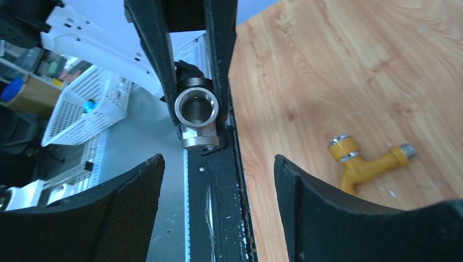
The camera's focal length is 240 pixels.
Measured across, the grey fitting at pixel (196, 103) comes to two centimetres.
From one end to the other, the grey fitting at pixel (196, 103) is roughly four centimetres.
